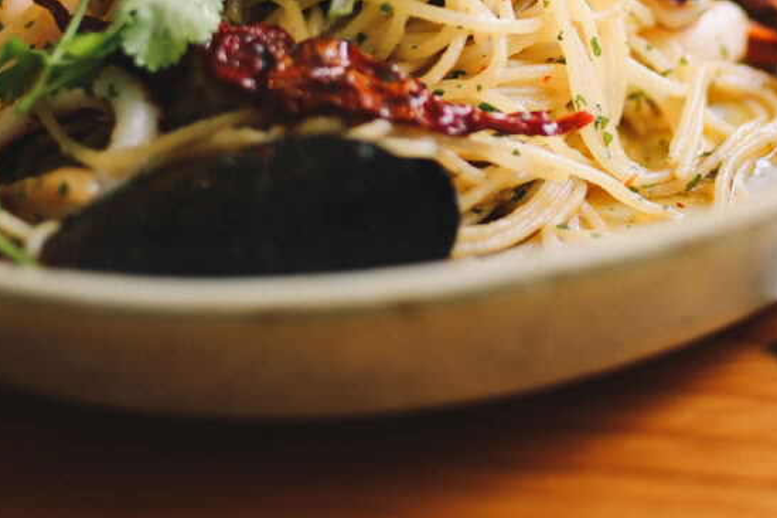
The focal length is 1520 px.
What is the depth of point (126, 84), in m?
0.30
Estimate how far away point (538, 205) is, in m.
0.32
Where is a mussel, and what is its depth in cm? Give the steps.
Position in the image: (268, 215)
Edges: (48, 239), (455, 197)
Size in pixels = sqrt((455 - 48)^2 + (239 - 197)^2) = 409 px
Actual size: about 7.1 cm
Depth = focal length * actual size / size in pixels = 1520 * 7.1 / 409 = 26.4 cm
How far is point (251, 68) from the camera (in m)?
0.29
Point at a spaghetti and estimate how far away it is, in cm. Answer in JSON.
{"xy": [421, 29], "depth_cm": 33.0}
